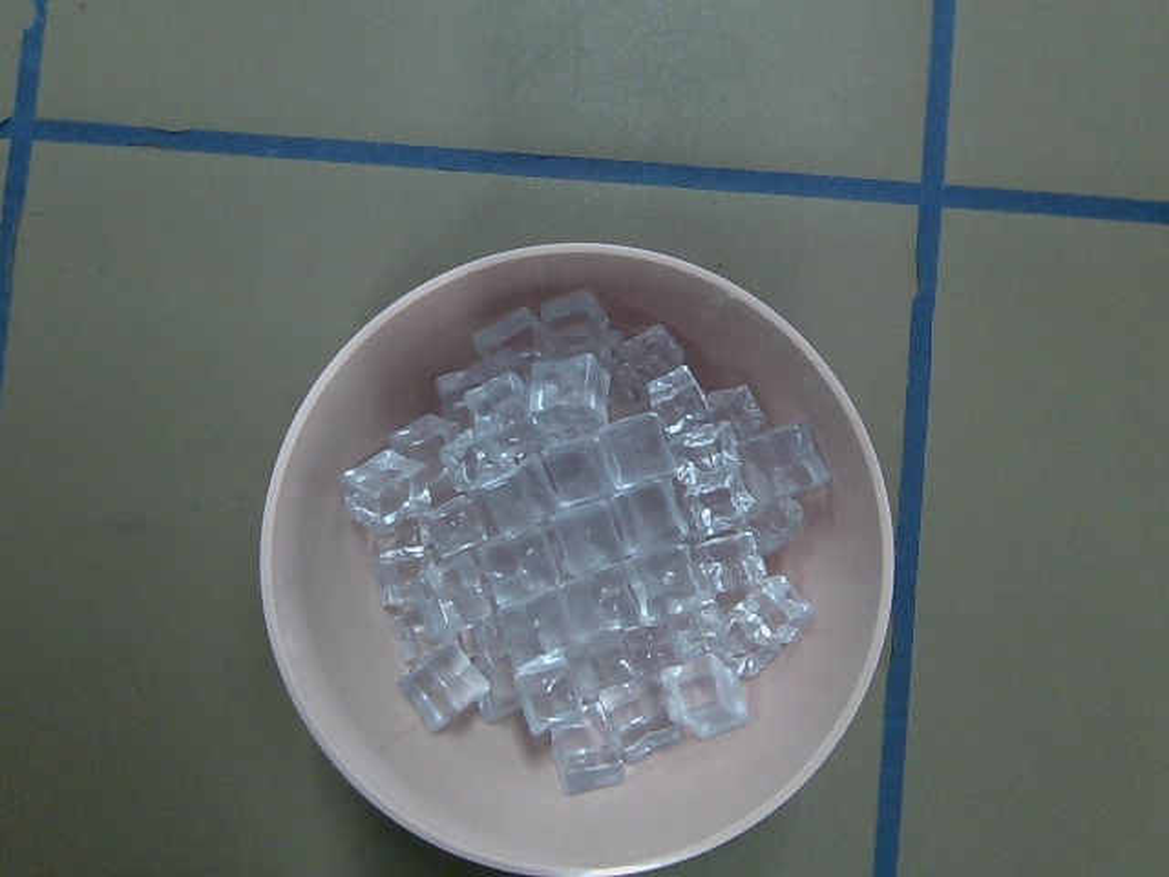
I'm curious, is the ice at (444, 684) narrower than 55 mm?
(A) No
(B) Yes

B

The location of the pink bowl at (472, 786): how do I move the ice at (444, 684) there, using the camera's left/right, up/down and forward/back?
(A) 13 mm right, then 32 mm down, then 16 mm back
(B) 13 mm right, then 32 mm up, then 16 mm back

A

